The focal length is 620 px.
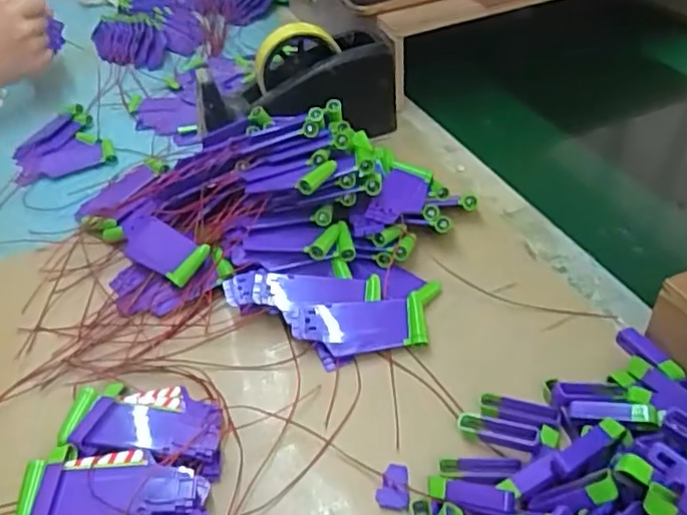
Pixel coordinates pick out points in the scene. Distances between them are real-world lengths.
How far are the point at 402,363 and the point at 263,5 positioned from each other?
65.1 cm

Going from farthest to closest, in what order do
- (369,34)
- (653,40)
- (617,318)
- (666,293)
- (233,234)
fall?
(653,40) → (369,34) → (233,234) → (617,318) → (666,293)

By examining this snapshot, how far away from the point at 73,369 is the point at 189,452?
12.6 centimetres

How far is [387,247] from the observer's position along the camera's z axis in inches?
18.19

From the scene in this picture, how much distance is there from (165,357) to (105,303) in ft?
0.24

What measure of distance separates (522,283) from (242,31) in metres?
0.58

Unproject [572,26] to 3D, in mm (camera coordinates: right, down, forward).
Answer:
(288, -291, 778)

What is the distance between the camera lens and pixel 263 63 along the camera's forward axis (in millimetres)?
578

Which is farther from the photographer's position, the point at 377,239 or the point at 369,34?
the point at 369,34

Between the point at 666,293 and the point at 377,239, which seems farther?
the point at 377,239

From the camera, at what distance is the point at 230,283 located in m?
0.45

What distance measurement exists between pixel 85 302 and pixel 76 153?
22.5 cm

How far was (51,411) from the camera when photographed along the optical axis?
40.8 cm

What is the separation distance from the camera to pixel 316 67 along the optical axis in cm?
57.3

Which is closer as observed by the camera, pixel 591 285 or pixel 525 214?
pixel 591 285

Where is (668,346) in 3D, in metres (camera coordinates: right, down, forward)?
(0.201, 0.055, 0.381)

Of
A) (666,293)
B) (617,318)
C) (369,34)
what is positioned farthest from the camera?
(369,34)

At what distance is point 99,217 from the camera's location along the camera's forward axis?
0.54 m

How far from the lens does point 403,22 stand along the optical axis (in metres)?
0.62

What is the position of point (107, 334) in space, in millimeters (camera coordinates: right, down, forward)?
(-171, 56, 446)

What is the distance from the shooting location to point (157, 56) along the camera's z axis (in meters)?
0.79

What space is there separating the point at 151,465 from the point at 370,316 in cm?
16.5

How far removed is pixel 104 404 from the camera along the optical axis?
37.1 cm
